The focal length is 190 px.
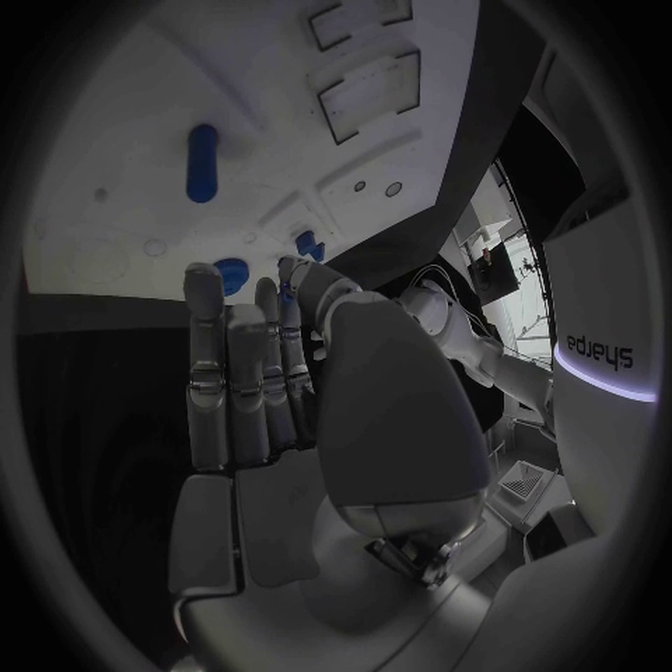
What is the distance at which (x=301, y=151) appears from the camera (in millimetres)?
119

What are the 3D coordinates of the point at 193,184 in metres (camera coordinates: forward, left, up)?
(0.063, 0.064, 0.057)

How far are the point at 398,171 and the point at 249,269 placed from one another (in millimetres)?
209

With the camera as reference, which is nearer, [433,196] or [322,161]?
[322,161]

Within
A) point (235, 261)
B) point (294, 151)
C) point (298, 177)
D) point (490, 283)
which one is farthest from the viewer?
point (490, 283)

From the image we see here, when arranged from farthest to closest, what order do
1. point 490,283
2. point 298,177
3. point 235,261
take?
point 490,283, point 235,261, point 298,177

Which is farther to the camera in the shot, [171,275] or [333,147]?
[171,275]

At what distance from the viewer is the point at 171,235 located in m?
0.12

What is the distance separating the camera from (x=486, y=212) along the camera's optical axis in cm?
107.4

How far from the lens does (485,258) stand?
4.177ft

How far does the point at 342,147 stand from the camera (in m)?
0.13

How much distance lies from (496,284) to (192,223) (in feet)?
6.46

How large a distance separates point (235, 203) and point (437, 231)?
0.43 meters

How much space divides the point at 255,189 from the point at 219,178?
3.6cm

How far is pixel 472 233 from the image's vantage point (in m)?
1.17

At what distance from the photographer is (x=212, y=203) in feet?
0.38

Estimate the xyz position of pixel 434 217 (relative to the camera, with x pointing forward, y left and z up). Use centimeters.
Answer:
(30.8, -20.3, 18.5)

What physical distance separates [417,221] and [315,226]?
0.690 feet

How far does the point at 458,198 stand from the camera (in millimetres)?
261

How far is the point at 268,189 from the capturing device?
0.14 m

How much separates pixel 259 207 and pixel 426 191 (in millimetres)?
223

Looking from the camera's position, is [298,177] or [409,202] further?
[409,202]

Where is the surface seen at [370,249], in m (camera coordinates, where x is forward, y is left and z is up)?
(0.343, -0.075, 0.132)
